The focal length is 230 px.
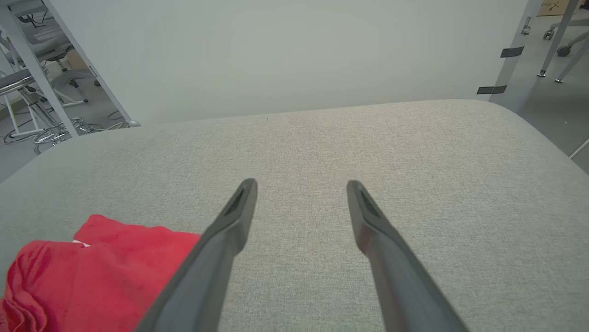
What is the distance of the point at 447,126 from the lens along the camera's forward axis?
35.5 cm

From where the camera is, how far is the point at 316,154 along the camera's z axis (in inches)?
13.39

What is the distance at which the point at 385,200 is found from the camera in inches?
10.30

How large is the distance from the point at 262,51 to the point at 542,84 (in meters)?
1.57

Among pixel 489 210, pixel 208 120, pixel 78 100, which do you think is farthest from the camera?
pixel 78 100

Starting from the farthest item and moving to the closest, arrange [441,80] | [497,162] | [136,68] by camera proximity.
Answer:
[136,68]
[441,80]
[497,162]

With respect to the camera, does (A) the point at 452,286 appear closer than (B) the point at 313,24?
Yes

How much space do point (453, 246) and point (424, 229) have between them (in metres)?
0.03

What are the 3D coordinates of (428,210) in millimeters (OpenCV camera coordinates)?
(148, 50, 246)

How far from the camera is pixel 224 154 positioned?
1.225 ft

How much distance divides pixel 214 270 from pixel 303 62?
1.984ft

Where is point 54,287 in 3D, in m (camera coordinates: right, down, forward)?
(-0.230, 0.118, 0.204)

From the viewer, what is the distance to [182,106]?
30.08 inches

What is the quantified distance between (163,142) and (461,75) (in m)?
0.70

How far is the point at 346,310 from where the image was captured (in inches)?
7.56

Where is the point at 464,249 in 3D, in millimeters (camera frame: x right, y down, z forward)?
(162, 81, 211)

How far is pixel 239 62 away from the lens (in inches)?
24.36

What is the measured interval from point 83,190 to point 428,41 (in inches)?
29.42

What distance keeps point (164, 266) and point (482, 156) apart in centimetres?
40.1

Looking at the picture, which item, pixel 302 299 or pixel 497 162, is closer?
pixel 302 299

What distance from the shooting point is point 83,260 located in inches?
8.46

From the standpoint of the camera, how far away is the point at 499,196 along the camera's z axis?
249 millimetres
